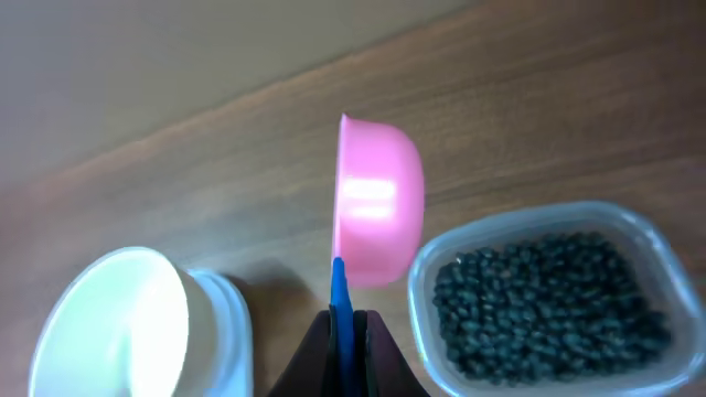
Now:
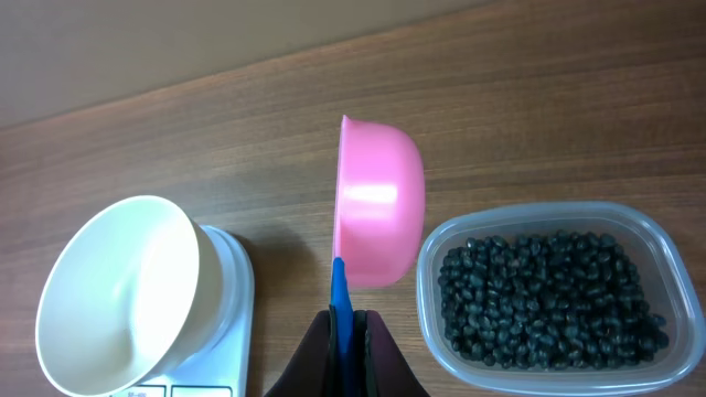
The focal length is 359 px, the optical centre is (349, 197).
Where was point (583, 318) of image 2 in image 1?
[582, 322]
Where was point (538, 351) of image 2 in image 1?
[542, 363]
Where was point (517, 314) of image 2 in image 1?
[516, 327]
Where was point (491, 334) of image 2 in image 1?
[492, 351]
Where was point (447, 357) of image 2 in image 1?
[449, 382]
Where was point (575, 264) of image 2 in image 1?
[568, 267]
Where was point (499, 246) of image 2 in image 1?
[488, 258]
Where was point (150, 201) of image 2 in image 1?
[135, 254]
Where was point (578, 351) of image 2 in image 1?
[583, 359]
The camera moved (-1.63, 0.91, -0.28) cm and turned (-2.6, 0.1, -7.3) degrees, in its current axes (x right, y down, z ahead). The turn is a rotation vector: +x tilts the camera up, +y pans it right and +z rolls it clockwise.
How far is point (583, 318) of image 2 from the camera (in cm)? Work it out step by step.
Same point in image 1: (582, 322)
Lens distortion: small
Without the rotation = (582, 322) rotated by (2.6, -0.1, 7.3) degrees = (561, 332)
Disparity in x = 561 - 583 = -22 px
Pixels from centre = 561 - 349 = 212 px
Depth = (focal length · move right - pixels from centre · move ahead) / disparity = (359 · (-1.63) - 212 · (-0.28)) / (-22) = (-585.17 - (-59.36)) / (-22) = -525.81 / (-22) = 23.9 cm
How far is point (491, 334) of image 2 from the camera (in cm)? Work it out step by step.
Same point in image 1: (492, 351)
Lens distortion: small
Without the rotation = (492, 351) rotated by (2.6, -0.1, 7.3) degrees = (469, 348)
Disparity in x = 469 - 491 = -22 px
Pixels from centre = 469 - 349 = 120 px
Depth = (focal length · move right - pixels from centre · move ahead) / disparity = (359 · (-1.63) - 120 · (-0.28)) / (-22) = (-585.17 - (-33.6)) / (-22) = -551.57 / (-22) = 25.1 cm
